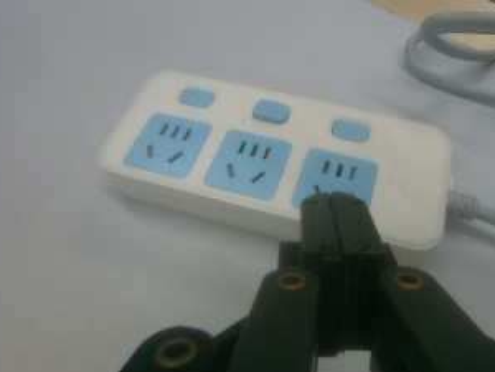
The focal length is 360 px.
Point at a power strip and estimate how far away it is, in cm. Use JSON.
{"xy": [221, 151], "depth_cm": 17.4}
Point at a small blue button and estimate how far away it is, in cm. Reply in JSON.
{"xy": [271, 111], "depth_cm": 18.4}
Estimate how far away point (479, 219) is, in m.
0.176
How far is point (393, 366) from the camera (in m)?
0.067
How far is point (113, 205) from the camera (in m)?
0.193
